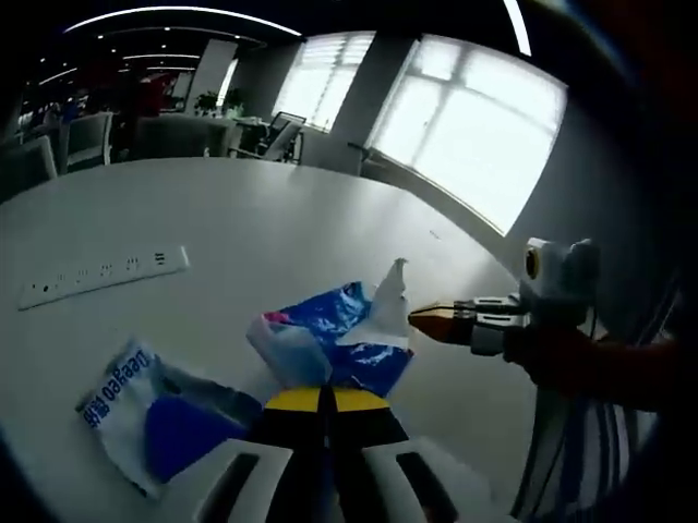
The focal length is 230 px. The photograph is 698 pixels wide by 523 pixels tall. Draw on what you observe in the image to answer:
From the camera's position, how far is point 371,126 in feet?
7.372

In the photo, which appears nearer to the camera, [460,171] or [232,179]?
[232,179]

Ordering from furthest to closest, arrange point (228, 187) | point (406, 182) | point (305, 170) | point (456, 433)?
point (406, 182) → point (305, 170) → point (228, 187) → point (456, 433)

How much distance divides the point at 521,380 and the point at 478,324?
31.4 cm

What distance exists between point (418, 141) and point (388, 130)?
0.412 metres

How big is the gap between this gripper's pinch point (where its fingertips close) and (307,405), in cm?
3.8

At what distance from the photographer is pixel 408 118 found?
192.7 centimetres

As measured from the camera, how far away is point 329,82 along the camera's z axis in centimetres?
247.3

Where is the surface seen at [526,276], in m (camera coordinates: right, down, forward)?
(0.184, 0.000, 0.172)

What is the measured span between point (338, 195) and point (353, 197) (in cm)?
5.4

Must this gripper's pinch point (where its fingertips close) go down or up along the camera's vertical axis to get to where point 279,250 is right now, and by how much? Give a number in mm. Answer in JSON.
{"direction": "up", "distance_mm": 92}

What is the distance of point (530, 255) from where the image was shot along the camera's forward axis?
16.0 centimetres

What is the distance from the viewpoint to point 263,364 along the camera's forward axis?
0.693 feet

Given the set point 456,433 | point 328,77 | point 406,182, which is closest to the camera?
point 456,433

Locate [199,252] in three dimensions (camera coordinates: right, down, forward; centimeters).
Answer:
(-20.3, -3.5, 29.2)

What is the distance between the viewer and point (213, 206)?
15.49 inches

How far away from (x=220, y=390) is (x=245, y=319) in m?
0.089

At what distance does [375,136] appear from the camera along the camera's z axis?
2274mm

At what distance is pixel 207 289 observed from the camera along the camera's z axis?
253 millimetres

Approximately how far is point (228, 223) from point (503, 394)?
554mm

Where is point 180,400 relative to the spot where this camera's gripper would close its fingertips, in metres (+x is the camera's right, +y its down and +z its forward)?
(-0.133, 0.056, 0.018)

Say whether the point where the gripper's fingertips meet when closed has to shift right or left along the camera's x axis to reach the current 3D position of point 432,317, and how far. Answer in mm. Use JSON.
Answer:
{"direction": "right", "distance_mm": 90}

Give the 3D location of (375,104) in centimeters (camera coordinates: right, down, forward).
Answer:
(42.7, -198.0, 210.0)

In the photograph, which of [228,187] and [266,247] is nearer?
[266,247]

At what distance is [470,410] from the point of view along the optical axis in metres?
0.236

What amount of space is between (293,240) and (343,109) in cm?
290.1

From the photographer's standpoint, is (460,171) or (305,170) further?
(460,171)
